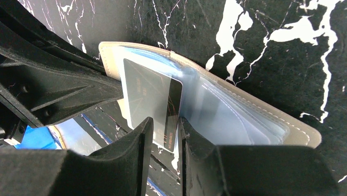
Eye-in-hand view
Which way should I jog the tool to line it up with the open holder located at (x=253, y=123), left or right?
right
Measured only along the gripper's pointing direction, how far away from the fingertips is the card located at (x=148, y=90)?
approximately 16 mm
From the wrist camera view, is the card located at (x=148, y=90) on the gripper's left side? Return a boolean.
true
